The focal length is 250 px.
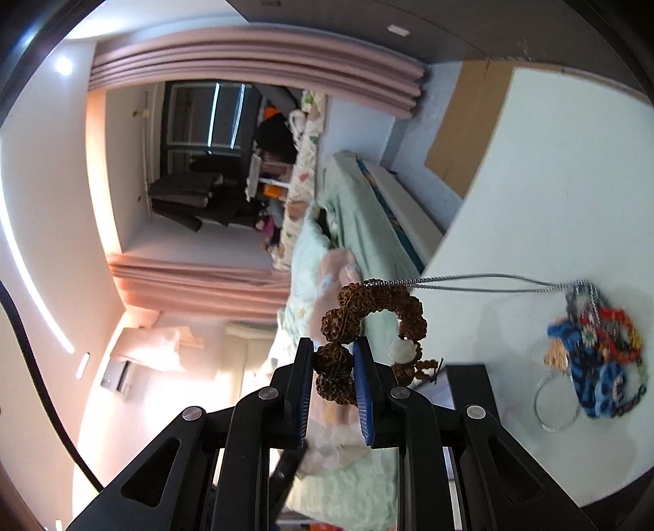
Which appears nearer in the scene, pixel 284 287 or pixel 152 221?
pixel 284 287

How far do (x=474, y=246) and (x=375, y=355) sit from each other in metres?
0.303

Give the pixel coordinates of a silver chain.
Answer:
(470,280)

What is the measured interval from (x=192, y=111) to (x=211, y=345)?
2.541 m

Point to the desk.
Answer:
(552, 172)

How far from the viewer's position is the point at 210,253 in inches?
88.38

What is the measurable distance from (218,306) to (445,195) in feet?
6.960

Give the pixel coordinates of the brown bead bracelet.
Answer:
(368, 311)

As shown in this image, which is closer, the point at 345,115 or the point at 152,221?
the point at 345,115

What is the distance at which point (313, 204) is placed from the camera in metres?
1.151

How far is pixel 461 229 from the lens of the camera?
28.1cm

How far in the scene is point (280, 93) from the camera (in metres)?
1.385

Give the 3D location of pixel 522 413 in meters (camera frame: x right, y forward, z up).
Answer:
(0.166, 0.147, -0.113)

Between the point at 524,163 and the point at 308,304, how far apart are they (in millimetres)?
892

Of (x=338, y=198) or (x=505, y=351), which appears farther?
(x=338, y=198)

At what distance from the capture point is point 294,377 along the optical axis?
85 mm

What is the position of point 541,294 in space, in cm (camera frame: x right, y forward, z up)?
(18.0, 15.9, -1.1)

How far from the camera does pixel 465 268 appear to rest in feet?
0.877

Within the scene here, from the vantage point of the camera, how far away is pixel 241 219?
2.203 metres

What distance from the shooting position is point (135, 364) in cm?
196.8
